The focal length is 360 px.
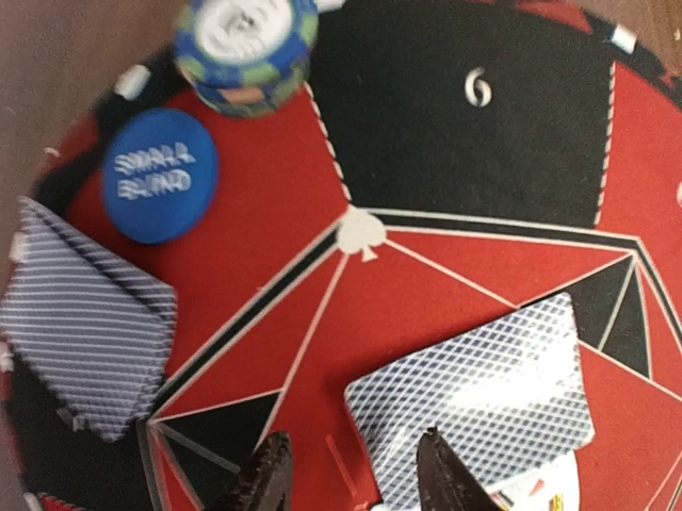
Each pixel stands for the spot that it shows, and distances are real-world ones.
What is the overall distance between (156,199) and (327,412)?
0.309 feet

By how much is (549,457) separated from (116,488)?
18.6 cm

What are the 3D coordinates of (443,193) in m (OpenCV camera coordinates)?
(0.030, -0.024, 0.113)

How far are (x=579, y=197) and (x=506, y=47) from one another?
63 mm

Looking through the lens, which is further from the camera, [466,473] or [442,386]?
[442,386]

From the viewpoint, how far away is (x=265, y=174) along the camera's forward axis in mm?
113

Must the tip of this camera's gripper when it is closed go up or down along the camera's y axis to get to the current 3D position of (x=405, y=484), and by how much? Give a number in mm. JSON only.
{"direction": "down", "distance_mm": 27}

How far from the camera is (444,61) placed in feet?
0.363

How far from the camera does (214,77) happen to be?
7.9 cm

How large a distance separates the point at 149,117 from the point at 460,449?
0.163m

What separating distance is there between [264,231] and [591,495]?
0.597 feet

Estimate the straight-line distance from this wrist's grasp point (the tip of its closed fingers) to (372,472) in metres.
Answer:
0.034

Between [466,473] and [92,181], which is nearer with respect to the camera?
[466,473]

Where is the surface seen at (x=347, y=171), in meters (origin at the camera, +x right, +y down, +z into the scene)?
(-0.001, -0.030, 0.113)

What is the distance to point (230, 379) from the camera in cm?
11.6

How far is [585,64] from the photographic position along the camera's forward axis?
4.31 inches

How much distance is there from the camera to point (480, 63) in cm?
11.0

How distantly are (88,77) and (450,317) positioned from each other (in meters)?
0.180

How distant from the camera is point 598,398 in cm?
11.5

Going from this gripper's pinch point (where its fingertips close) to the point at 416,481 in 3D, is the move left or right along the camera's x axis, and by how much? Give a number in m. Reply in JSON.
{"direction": "right", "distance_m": 0.022}

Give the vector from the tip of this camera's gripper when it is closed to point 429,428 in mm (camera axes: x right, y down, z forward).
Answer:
(25, 2, 16)

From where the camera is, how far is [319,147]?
112mm

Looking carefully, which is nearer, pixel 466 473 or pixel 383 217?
pixel 466 473

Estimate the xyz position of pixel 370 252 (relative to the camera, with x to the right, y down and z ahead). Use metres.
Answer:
(0.006, -0.004, 0.114)

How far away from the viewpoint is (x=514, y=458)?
0.110 meters
